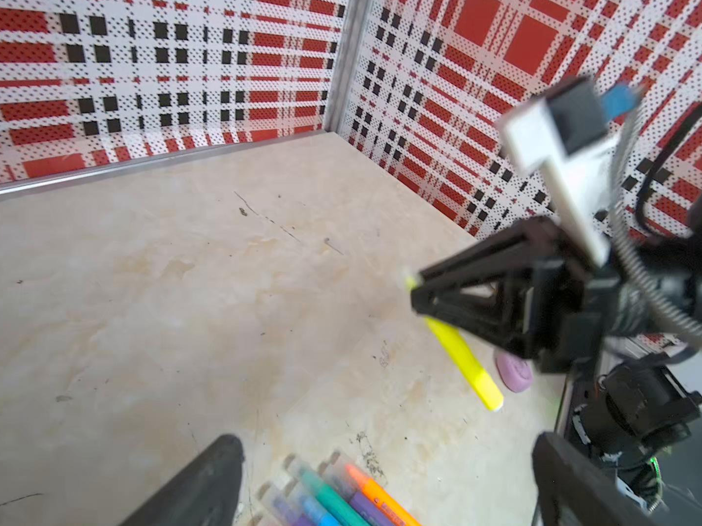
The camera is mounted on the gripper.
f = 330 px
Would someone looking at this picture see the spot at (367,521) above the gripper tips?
no

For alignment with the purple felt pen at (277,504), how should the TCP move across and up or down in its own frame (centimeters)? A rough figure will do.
left by 10cm; down by 22cm

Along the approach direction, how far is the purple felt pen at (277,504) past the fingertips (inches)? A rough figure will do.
about 4in

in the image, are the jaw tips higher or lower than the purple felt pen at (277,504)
higher

